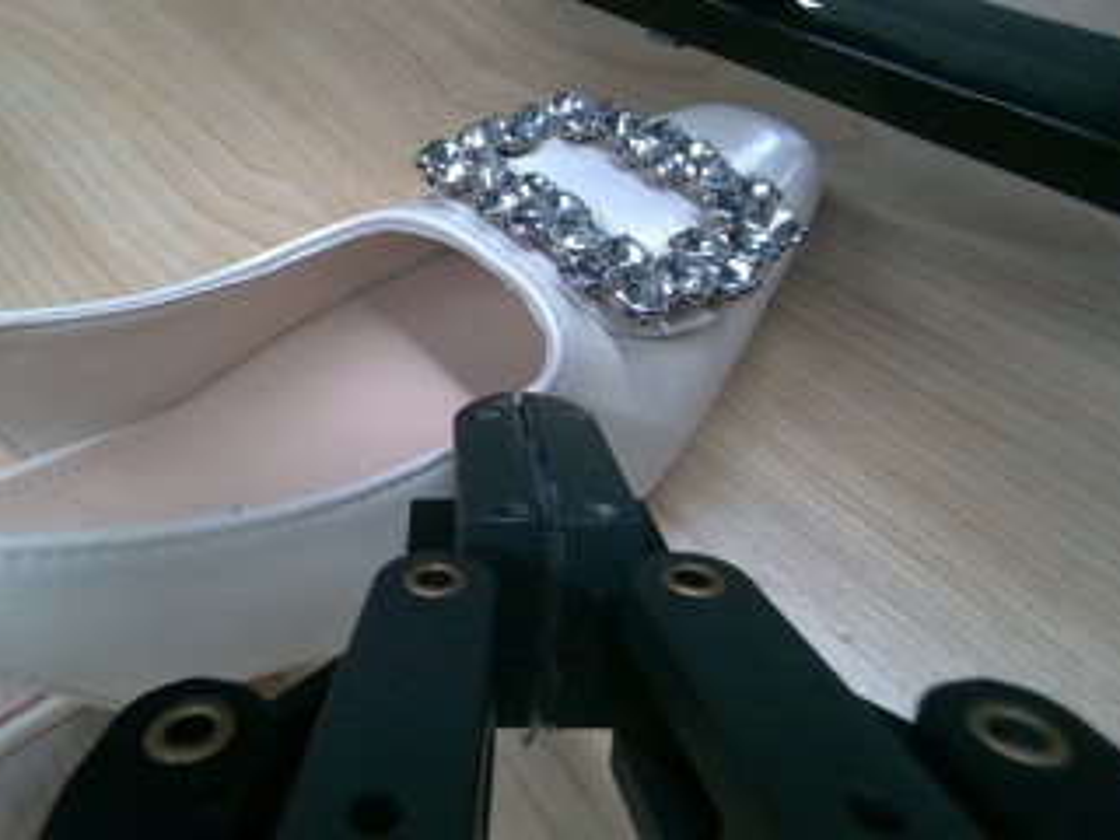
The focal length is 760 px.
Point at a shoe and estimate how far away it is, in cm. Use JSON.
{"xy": [218, 411], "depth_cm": 16.4}
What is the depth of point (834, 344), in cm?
14.1
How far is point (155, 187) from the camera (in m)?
0.213
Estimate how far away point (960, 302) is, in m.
0.139
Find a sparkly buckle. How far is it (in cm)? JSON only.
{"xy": [656, 288], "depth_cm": 10.6}
